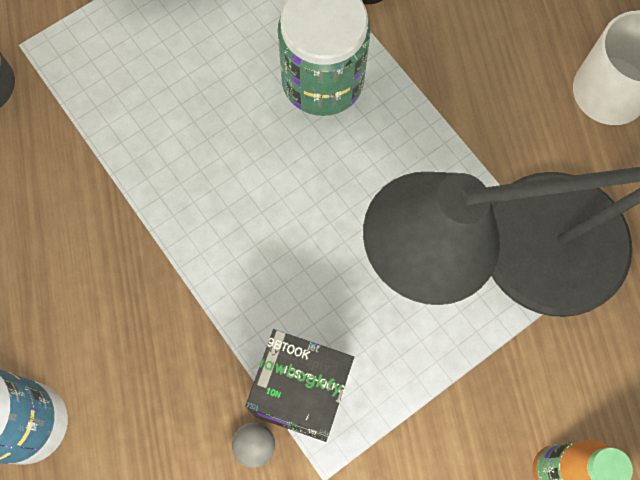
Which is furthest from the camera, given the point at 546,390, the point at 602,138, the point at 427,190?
the point at 602,138

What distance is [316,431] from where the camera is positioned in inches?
24.98

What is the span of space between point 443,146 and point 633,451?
0.35 m

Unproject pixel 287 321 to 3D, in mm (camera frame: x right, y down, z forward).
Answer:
(-32, 80, 787)

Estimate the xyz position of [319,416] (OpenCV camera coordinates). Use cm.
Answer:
(0.0, 14.0, 63.7)

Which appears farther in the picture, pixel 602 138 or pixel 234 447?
pixel 602 138

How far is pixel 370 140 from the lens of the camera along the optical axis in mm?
842

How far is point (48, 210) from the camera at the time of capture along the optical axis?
81.8 centimetres

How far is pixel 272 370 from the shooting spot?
2.123 ft

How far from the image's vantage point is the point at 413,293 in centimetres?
64.5

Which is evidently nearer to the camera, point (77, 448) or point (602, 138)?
point (77, 448)

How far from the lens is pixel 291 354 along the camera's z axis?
25.62 inches

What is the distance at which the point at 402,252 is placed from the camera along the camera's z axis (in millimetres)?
625

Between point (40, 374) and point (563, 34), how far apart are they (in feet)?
2.14

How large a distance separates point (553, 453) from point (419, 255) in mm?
231

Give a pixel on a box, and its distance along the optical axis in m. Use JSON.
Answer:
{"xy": [299, 385], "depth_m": 0.644}

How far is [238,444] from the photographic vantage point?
2.359ft

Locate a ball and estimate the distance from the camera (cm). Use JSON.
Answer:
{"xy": [253, 445], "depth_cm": 71.5}

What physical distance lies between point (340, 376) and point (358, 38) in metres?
0.31
